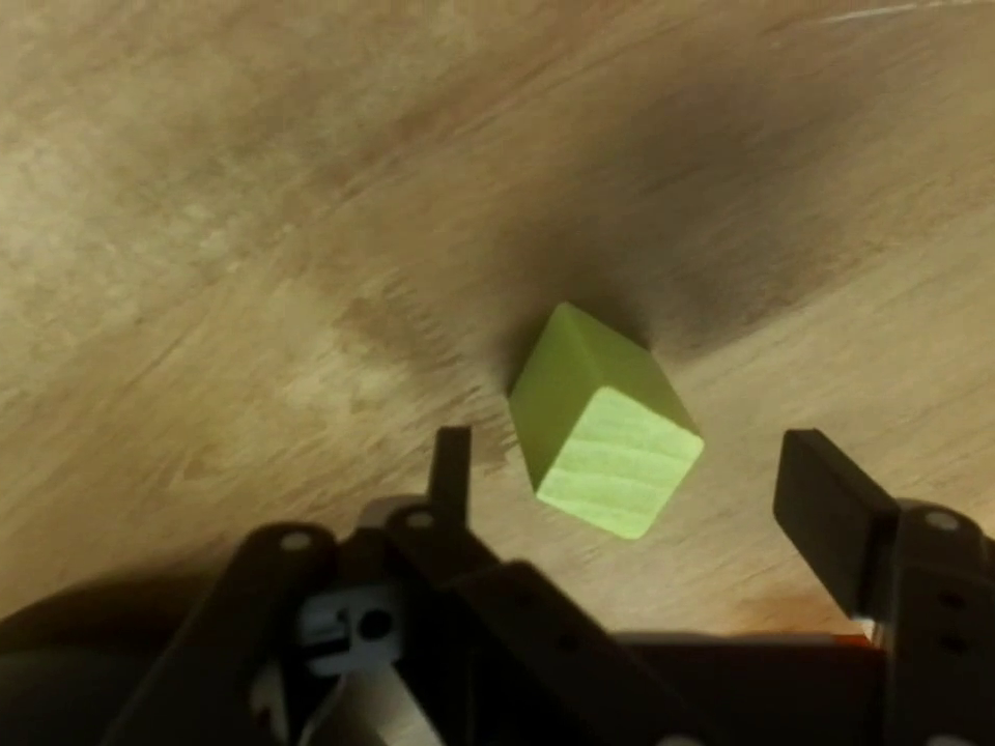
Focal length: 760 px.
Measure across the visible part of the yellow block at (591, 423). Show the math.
Actual size ≈ 4.3 cm
Edge pixels: (517, 378), (682, 479)
Size in the image = √((682 − 517)² + (479 − 378)²) = 193 px
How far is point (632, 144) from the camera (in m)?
0.15
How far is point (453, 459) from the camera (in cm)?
14.3
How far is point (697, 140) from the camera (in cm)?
15.3
